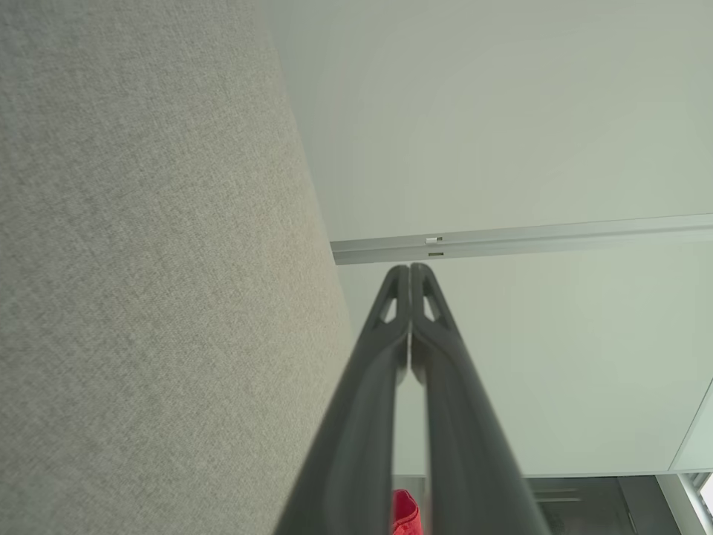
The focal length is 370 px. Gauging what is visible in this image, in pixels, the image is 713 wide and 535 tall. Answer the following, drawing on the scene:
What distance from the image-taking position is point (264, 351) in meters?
0.267

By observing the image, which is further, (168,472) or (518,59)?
(518,59)

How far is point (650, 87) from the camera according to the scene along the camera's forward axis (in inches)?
19.50

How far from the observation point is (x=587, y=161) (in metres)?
0.573

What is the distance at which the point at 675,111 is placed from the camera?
0.504 metres

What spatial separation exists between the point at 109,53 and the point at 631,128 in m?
0.679

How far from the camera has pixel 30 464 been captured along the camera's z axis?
132 mm

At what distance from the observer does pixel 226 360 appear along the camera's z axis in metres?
0.227

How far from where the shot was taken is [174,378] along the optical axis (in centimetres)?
19.1

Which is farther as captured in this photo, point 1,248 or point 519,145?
point 519,145

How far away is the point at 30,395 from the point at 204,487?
0.363 feet

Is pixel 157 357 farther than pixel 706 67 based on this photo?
No

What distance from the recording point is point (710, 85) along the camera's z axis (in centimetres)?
47.7

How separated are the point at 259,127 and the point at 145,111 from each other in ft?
0.365

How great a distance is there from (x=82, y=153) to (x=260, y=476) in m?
0.219

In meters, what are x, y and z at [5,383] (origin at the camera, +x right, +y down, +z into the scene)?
(-0.114, 0.038, 0.126)

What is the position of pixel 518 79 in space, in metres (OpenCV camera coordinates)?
(0.253, -0.294, 0.531)
